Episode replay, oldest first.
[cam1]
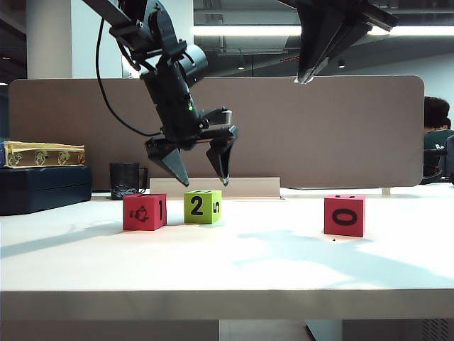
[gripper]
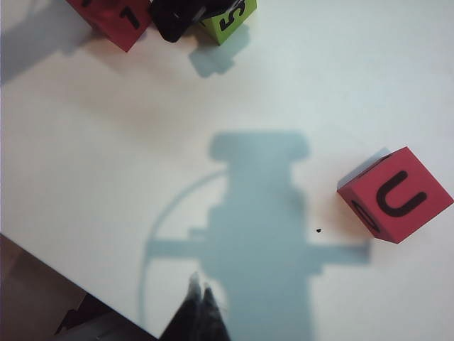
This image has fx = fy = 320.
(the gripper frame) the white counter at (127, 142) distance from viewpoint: 12.3 inches
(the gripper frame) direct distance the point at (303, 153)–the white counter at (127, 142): 6.6 inches
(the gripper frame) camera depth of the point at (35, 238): 12.2 inches
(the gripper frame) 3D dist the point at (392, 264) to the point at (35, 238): 12.8 inches
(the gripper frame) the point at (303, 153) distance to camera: 11.5 inches
